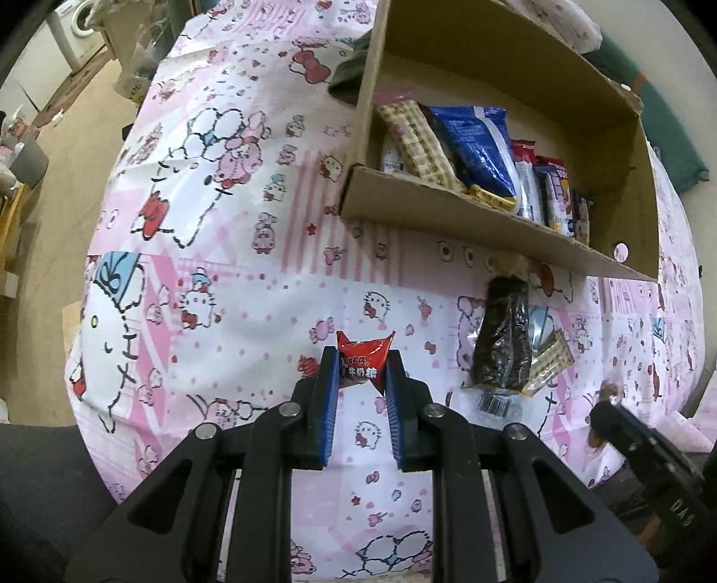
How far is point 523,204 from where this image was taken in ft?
0.652

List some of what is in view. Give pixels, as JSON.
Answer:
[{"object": "white washing machine", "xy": [74, 32]}, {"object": "teal cushion", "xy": [672, 134]}, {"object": "beige floor", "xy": [85, 120]}]

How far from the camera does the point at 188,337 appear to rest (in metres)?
0.148

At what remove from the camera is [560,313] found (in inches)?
8.26

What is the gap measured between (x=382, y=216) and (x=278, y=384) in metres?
0.121

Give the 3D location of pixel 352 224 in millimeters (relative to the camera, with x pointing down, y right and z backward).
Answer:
(-43, -6, -189)

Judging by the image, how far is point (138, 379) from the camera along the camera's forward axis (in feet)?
0.432

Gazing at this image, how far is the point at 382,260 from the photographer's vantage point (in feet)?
0.613

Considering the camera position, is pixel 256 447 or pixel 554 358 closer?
pixel 256 447

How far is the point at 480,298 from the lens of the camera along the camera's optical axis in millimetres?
198

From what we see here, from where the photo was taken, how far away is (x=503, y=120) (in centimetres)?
18.4

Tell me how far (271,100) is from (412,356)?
0.804ft

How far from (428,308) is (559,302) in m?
0.144

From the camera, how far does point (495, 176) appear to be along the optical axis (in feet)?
0.548

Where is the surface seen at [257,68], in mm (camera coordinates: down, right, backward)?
(-229, -107, -207)

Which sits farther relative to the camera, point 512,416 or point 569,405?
point 569,405

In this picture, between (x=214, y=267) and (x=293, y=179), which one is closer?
(x=214, y=267)

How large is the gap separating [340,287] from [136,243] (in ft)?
0.512
